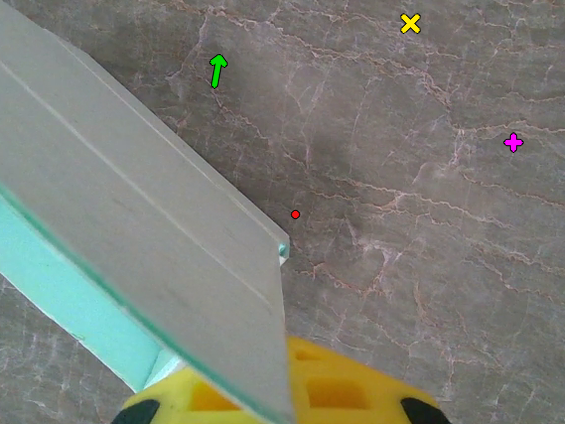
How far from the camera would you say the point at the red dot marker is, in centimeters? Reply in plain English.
Approximately 21.3 cm.
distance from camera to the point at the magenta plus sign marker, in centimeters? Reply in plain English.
That's 19.9 cm.
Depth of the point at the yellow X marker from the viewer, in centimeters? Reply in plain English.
I'd say 19.5 cm.
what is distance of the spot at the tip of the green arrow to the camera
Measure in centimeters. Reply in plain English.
20.5 cm or so.
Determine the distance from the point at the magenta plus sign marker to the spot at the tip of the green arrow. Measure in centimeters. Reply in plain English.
approx 15.9 cm
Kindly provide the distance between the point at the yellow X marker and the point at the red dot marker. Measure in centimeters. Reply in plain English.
Around 11.4 cm, point to point.
